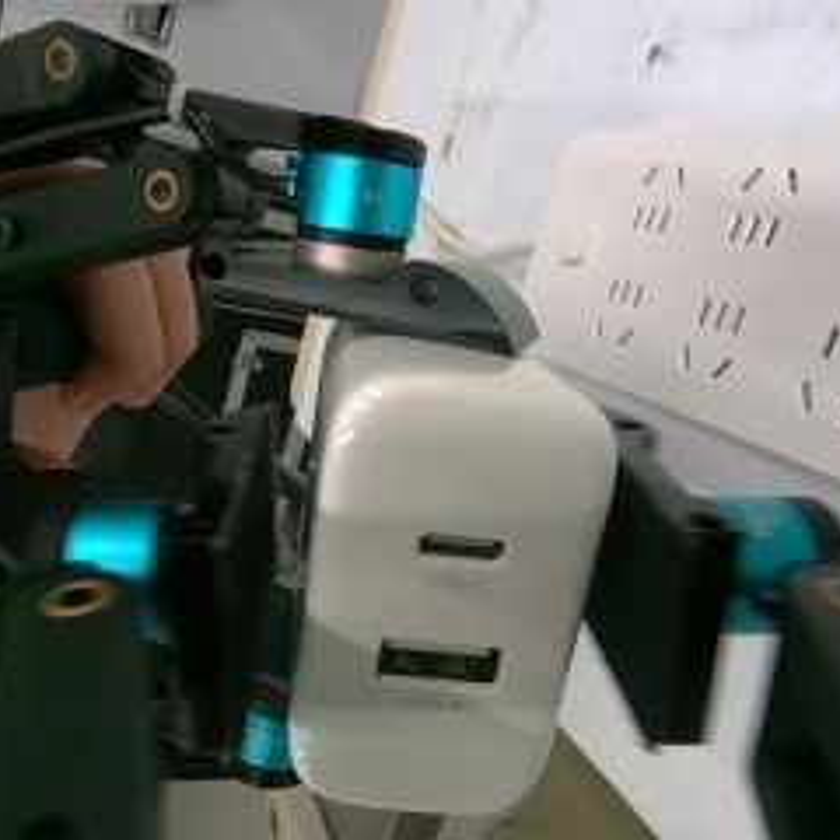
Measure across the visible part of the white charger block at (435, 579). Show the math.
Physical size ~ 2.2 cm
Endpoints: (310, 558), (583, 604)
Size in pixels = sqrt((583 - 310)**2 + (604 - 558)**2) = 277 px
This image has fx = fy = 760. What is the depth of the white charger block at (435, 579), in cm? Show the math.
Distance = focal length * physical size / size in pixels = 760 * 2.2 / 277 = 6.0 cm
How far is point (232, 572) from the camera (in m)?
0.090
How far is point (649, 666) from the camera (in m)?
0.088
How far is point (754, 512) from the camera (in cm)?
9.1
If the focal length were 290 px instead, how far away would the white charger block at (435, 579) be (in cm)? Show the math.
Distance = focal length * physical size / size in pixels = 290 * 2.2 / 277 = 2.3 cm
